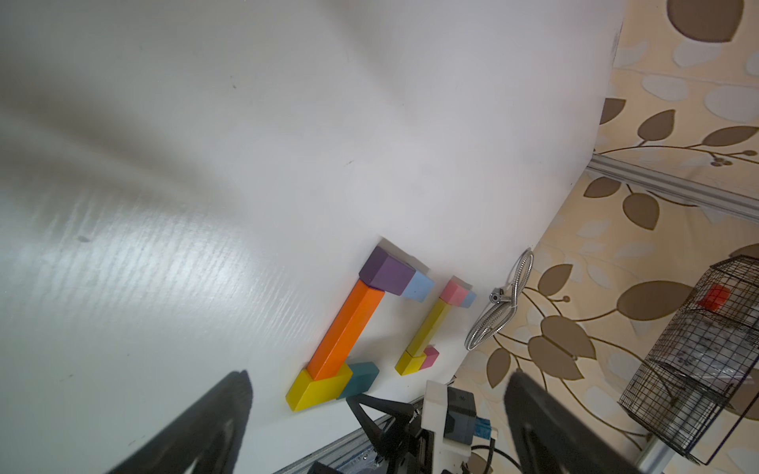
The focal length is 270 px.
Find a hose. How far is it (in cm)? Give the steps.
Location: (491, 321)
Endpoints: (480, 343), (532, 252)
Apparent size = √((532 - 480)² + (343 - 252)²) = 105 px
Physical size ≈ 26.4 cm
Depth = focal length × physical size / apparent size = 270 × 26.4 / 105 = 67.9 cm
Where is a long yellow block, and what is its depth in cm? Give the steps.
Location: (441, 308)
Endpoints: (411, 356), (445, 302)
Apparent size = √((445 - 411)² + (356 - 302)²) = 64 px
Physical size ≈ 8.8 cm
Depth = focal length × physical size / apparent size = 270 × 8.8 / 64 = 37.1 cm
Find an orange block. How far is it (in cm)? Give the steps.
Location: (365, 298)
Endpoints: (316, 380), (370, 287)
Apparent size = √((370 - 316)² + (380 - 287)²) = 108 px
Physical size ≈ 9.0 cm
Depth = focal length × physical size / apparent size = 270 × 9.0 / 108 = 22.5 cm
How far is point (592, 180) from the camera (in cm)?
76.3
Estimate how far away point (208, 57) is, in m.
0.099
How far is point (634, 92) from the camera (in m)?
0.515
